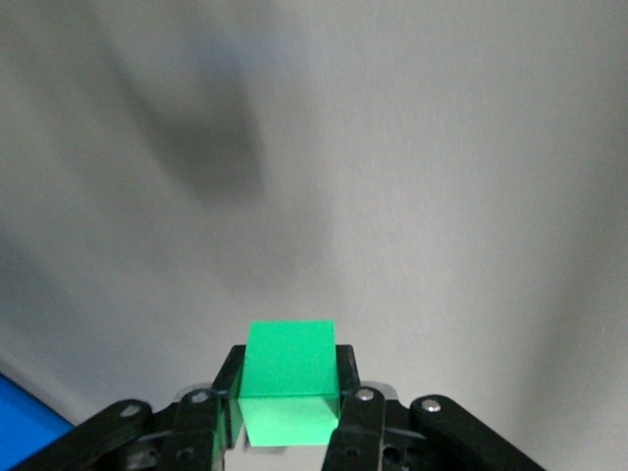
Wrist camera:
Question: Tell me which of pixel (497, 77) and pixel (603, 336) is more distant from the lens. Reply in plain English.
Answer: Depth comparison of pixel (497, 77) and pixel (603, 336): the farther is pixel (603, 336).

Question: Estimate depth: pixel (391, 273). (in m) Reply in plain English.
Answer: Relative to the camera, pixel (391, 273) sits at a depth of 0.26 m.

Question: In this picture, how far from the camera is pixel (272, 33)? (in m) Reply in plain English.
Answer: Pixel (272, 33) has a depth from the camera of 0.16 m.

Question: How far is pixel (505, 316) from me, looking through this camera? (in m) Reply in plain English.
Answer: Along the camera's viewing axis, pixel (505, 316) is 0.30 m out.

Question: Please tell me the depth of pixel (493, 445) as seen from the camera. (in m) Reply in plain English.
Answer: Pixel (493, 445) has a depth from the camera of 0.09 m.

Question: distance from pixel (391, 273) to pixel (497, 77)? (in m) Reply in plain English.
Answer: The direct distance between pixel (391, 273) and pixel (497, 77) works out to 0.13 m.

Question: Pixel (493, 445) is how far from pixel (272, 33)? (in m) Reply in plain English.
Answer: The vector from pixel (272, 33) to pixel (493, 445) has a length of 0.17 m.

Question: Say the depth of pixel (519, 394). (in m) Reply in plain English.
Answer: By my estimate, pixel (519, 394) is 0.38 m from the camera.

